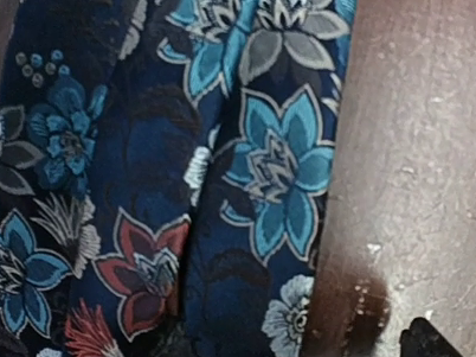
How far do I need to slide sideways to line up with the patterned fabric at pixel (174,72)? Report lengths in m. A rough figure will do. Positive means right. -0.03
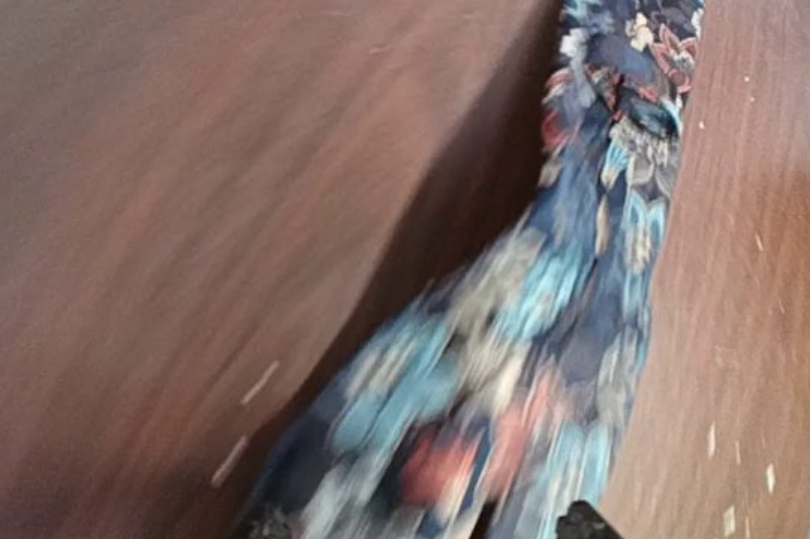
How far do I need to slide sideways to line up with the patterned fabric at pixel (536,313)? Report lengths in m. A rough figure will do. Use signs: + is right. 0.03
